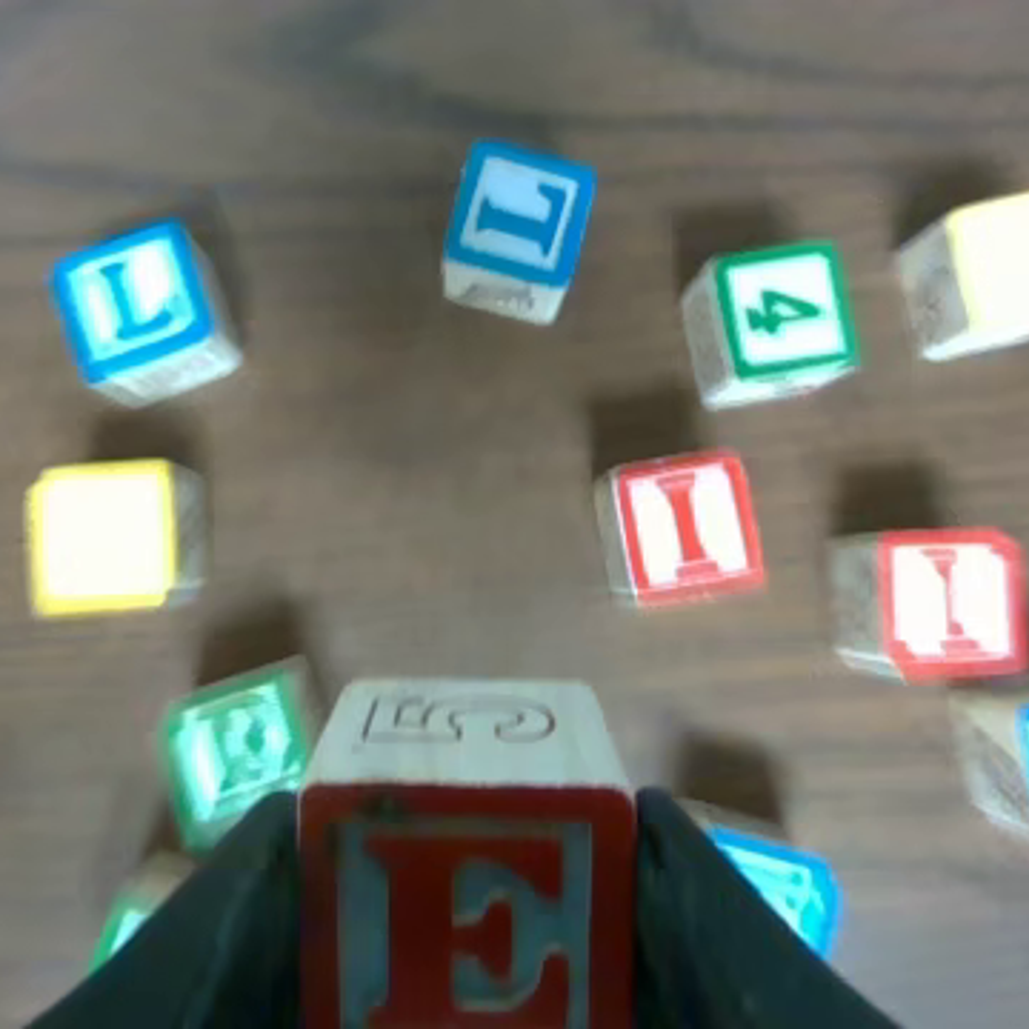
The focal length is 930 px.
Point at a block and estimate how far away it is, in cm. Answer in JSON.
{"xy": [464, 804], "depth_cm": 8.2}
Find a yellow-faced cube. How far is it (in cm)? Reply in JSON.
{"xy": [115, 510], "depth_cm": 21.0}
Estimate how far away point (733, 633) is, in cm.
23.8
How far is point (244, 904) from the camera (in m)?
0.070
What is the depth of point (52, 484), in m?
0.211
